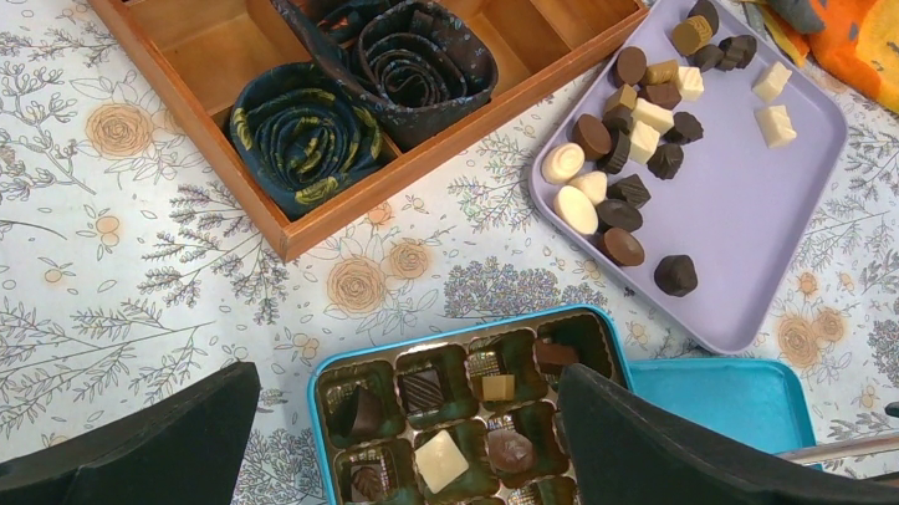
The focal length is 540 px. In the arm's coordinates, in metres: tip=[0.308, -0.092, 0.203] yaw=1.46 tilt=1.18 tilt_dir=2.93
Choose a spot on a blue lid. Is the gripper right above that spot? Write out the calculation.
Blue lid: pixel (734, 394)
Going straight down, the gripper lands at: (341, 418)
Gap right in the image: about 0.299 m
Gap up in the image: about 0.027 m
Image right, in the arm's axes = (cos(yaw), sin(yaw)) = (cos(1.46), sin(1.46)) = (0.111, 0.994)
Image up, in the arm's axes = (-sin(yaw), cos(yaw)) = (-0.994, 0.111)
Move = gap right * image right + gap up * image up = 0.299 * (0.111, 0.994) + 0.027 * (-0.994, 0.111) = (0.006, 0.300) m
Goal = tip + move = (0.308, -0.092) + (0.006, 0.300) = (0.314, 0.208) m
Length of the move = sqrt(0.006^2 + 0.300^2) = 0.300 m
Lined up (within 0.02 m)? 0.300 >= 0.02, so no
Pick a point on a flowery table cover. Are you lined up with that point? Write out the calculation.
Flowery table cover: pixel (90, 280)
Going straight down, the gripper lands at: (341, 418)
Gap right in the image: about -0.149 m
Gap up in the image: about 0.078 m
Image right, in the arm's axes = (cos(yaw), sin(yaw)) = (cos(1.46), sin(1.46)) = (0.111, 0.994)
Image up, in the arm's axes = (-sin(yaw), cos(yaw)) = (-0.994, 0.111)
Move = gap right * image right + gap up * image up = -0.149 * (0.111, 0.994) + 0.078 * (-0.994, 0.111) = (-0.094, -0.139) m
Goal = tip + move = (0.308, -0.092) + (-0.094, -0.139) = (0.214, -0.231) m
Length of the move = sqrt((-0.094)^2 + (-0.139)^2) = 0.168 m
Lined up (within 0.02 m)? 0.168 >= 0.02, so no
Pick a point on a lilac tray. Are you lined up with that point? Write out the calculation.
Lilac tray: pixel (726, 214)
Going straight down, the gripper lands at: (341, 418)
Gap right in the image: about 0.317 m
Gap up in the image: about 0.178 m
Image right, in the arm's axes = (cos(yaw), sin(yaw)) = (cos(1.46), sin(1.46)) = (0.111, 0.994)
Image up, in the arm's axes = (-sin(yaw), cos(yaw)) = (-0.994, 0.111)
Move = gap right * image right + gap up * image up = 0.317 * (0.111, 0.994) + 0.178 * (-0.994, 0.111) = (-0.142, 0.335) m
Goal = tip + move = (0.308, -0.092) + (-0.142, 0.335) = (0.166, 0.243) m
Length of the move = sqrt((-0.142)^2 + 0.335^2) = 0.364 m
Lined up (within 0.02 m)? 0.364 >= 0.02, so no
